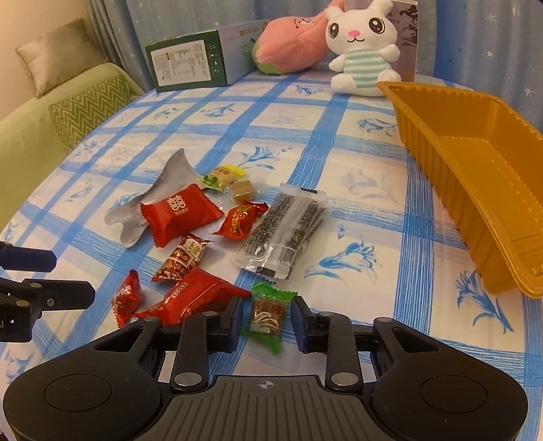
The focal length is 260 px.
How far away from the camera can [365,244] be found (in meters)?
0.202

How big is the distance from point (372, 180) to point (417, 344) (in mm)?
207

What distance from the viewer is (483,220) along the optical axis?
0.136 m

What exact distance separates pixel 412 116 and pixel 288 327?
20.8 cm

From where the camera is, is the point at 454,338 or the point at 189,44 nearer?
the point at 454,338

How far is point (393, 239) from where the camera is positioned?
20.2 cm

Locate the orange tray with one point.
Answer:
(480, 191)

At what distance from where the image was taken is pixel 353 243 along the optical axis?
20.4 centimetres

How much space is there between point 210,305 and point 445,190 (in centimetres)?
21.3

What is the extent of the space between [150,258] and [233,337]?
0.157 meters

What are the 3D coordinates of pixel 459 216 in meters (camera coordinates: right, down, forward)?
(0.156, -0.006, 0.182)

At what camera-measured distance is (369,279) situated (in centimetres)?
18.1

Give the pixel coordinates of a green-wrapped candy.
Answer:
(266, 312)

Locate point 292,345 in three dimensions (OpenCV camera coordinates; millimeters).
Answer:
(14, 78, 155)

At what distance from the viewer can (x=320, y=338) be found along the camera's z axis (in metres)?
0.092

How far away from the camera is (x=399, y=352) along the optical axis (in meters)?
0.063

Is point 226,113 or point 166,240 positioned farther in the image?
point 226,113

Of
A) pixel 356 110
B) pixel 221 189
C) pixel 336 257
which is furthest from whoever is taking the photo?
pixel 356 110

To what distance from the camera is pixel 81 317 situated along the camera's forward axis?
17.9 centimetres
